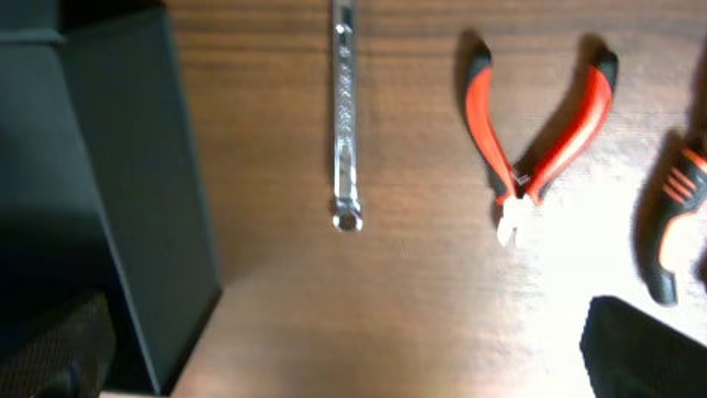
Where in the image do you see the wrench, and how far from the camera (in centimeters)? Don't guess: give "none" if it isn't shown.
[344, 67], 24 centimetres
